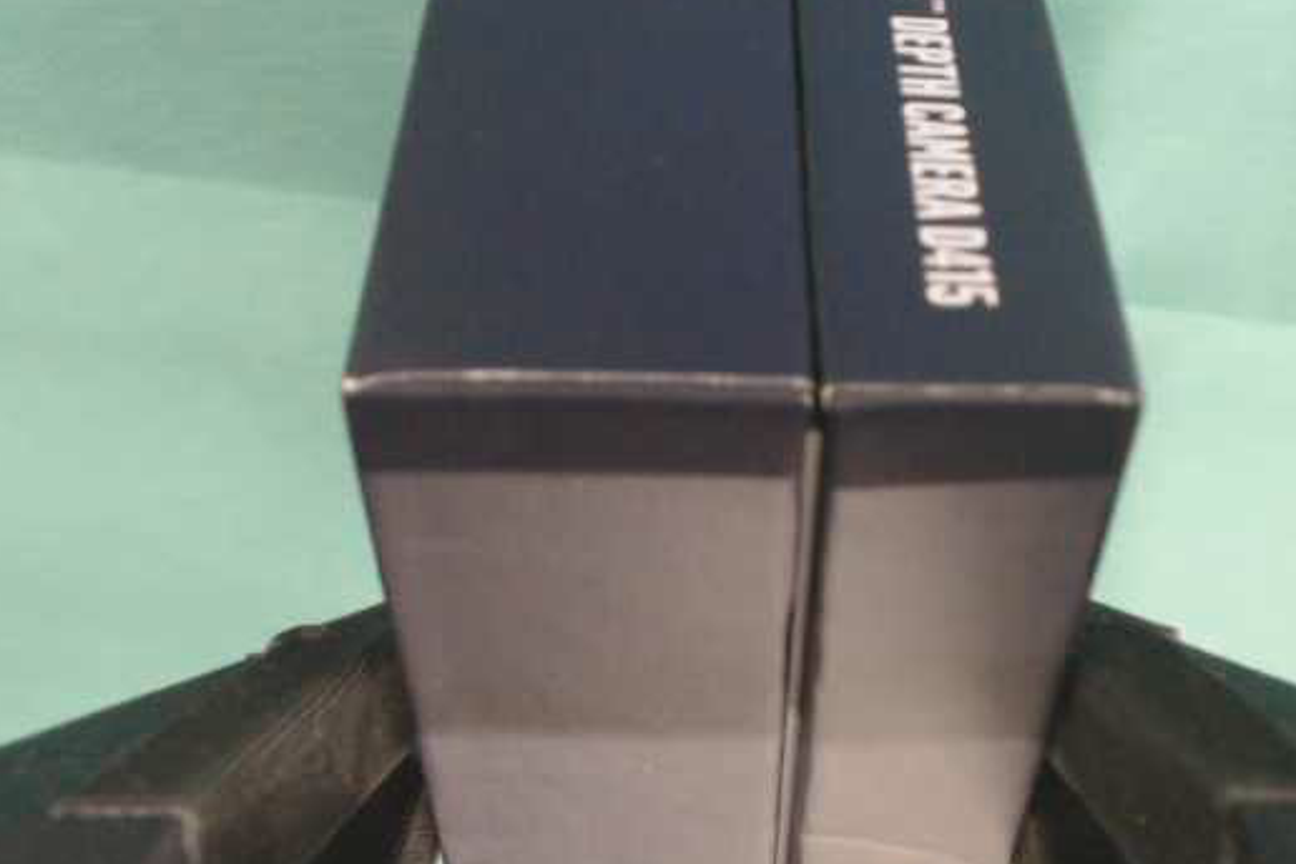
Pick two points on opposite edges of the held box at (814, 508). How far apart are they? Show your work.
Real size ≈ 4.8 cm
Endpoints: (367, 508), (1111, 508)
Size in pixels = 1111 - 367 = 744 px
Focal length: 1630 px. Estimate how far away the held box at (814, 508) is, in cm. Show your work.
Distance = focal length × real size / size in pixels = 1630 × 4.8 / 744 = 10.5 cm
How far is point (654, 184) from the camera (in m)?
0.109
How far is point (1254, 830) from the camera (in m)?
0.094
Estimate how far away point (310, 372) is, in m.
0.257
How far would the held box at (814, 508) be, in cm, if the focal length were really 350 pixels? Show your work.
Distance = focal length × real size / size in pixels = 350 × 4.8 / 744 = 2.3 cm
